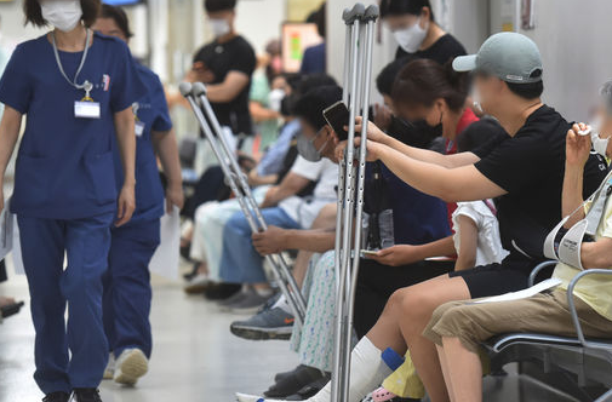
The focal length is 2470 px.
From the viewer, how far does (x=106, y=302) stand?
35.1 feet

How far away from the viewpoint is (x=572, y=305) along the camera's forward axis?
6.81m

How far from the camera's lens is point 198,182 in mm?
16381

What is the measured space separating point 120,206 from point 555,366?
2.50 metres

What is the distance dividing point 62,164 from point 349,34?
151 centimetres

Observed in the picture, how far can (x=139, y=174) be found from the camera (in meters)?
10.4

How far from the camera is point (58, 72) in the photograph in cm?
888

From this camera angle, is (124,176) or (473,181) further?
(124,176)

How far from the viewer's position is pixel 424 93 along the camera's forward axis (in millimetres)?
9204

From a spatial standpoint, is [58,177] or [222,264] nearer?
[58,177]

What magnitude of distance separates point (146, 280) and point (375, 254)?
204 cm

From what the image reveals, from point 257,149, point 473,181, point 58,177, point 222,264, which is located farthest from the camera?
point 257,149

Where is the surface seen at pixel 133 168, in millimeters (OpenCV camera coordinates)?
(-665, -124, 9560)

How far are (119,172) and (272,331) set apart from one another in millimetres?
1093

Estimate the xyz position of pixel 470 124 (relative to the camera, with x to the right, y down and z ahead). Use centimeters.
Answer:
(62, -29, 923)

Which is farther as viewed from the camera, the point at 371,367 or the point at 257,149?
the point at 257,149

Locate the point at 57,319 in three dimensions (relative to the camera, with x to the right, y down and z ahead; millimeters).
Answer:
(-915, 435, 9122)

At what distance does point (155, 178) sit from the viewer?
10560 millimetres

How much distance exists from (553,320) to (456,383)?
33 centimetres

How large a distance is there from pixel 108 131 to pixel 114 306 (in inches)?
54.3

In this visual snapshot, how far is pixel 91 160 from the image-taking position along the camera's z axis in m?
8.94

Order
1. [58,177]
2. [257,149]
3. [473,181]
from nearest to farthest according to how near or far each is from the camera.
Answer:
1. [473,181]
2. [58,177]
3. [257,149]

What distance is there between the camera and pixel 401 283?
8.84m
